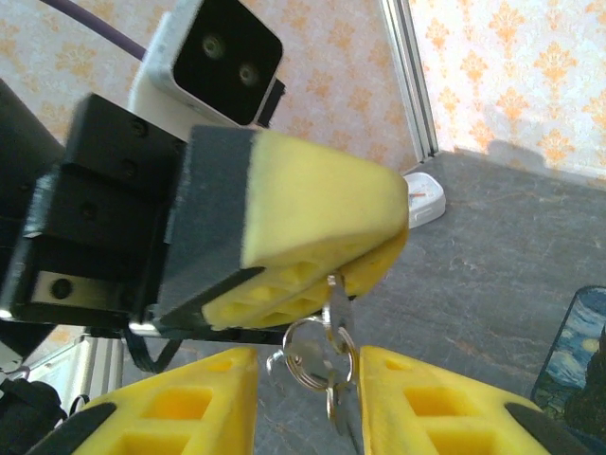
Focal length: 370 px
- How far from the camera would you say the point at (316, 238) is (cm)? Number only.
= 7.6
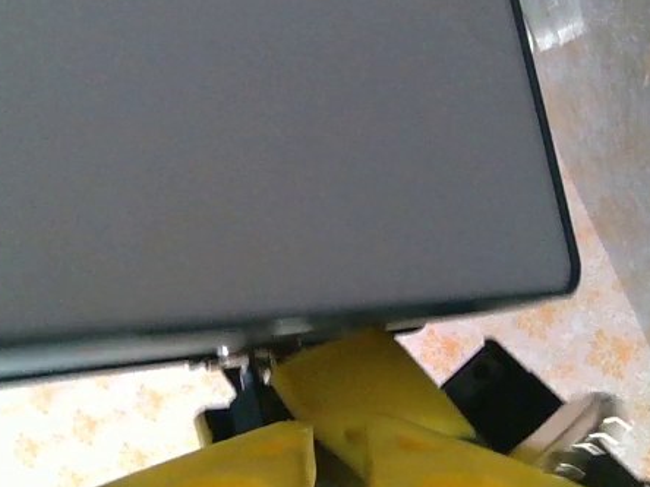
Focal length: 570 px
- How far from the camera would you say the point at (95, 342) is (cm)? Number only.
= 7.8
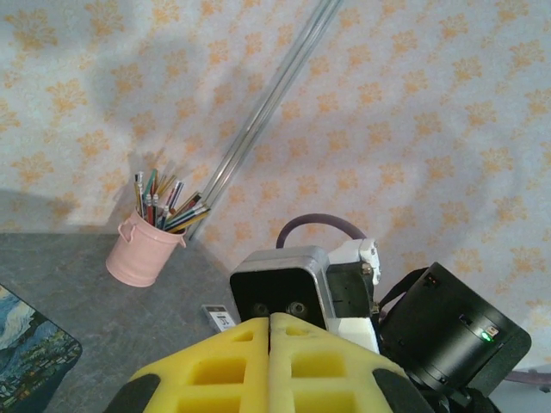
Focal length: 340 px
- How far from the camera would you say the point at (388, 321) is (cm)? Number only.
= 21.6
